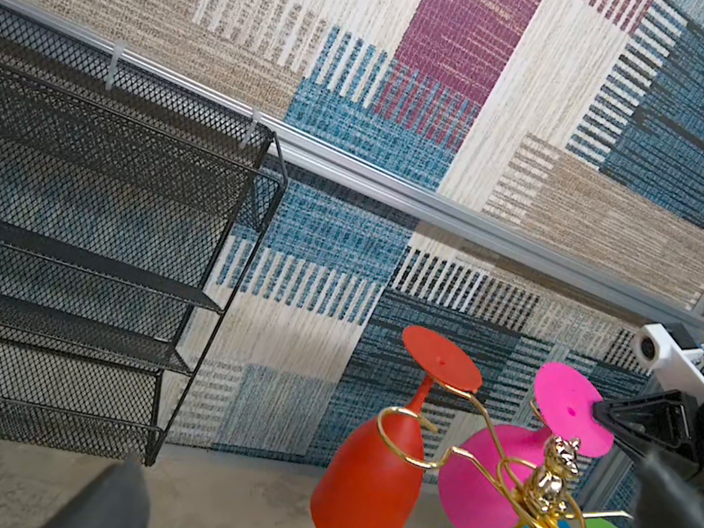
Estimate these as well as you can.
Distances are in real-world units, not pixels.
From pixel (678, 416) to pixel (486, 284) it is 0.340 m.
Measured in 3D, the distance from pixel (427, 35) to pixel (293, 78) is 0.155 m.
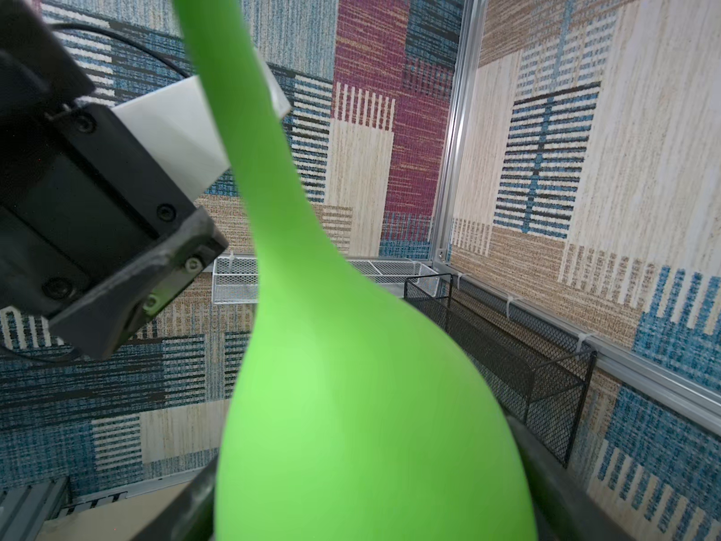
From pixel (455, 115) to pixel (402, 148) it is 0.147 m.
Measured in 3D, the distance from pixel (414, 91) to pixel (546, 126) is 0.282 m.
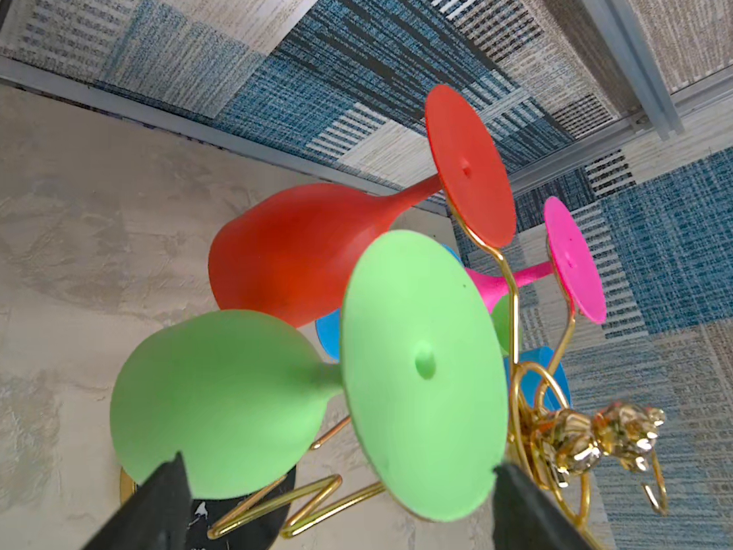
From pixel (442, 285) to pixel (237, 110) it is 0.445 m.
Measured in 3D, the distance from pixel (659, 186) to pixel (637, 439) is 0.677 m.
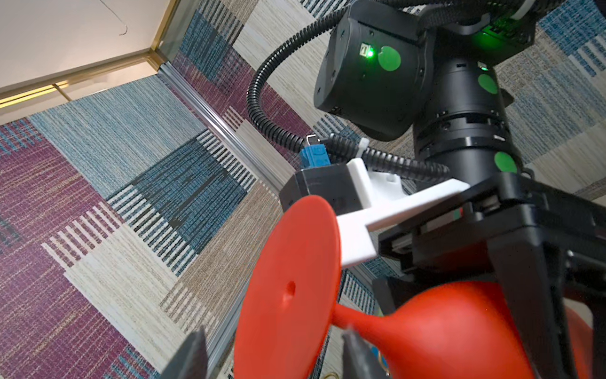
From pixel (14, 183) to pixel (498, 287) it is 0.696 m.
Measured in 3D, the distance from pixel (251, 46) to pixel (43, 277) is 0.647 m.
